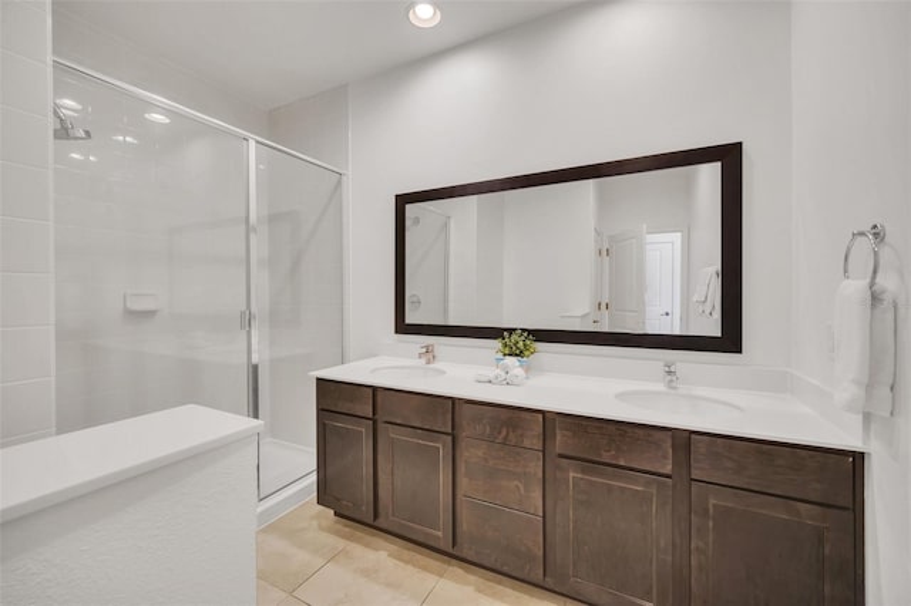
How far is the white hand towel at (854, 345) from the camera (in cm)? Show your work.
Endpoints: (852, 279), (850, 411)
True size ≈ 33.4 cm
Apparent size = sqrt((852 - 850)^2 + (411 - 279)^2) = 132 px
Focal length ≈ 390 px
Distance from the camera = focal length * true size / apparent size = 390 * 33.4 / 132 = 98.7 cm
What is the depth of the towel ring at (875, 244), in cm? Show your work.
Endpoints: (881, 224), (870, 287)
True size ≈ 16.8 cm
Apparent size = sqrt((881 - 870)^2 + (287 - 224)^2) = 64 px
Distance from the camera = focal length * true size / apparent size = 390 * 16.8 / 64 = 102.4 cm
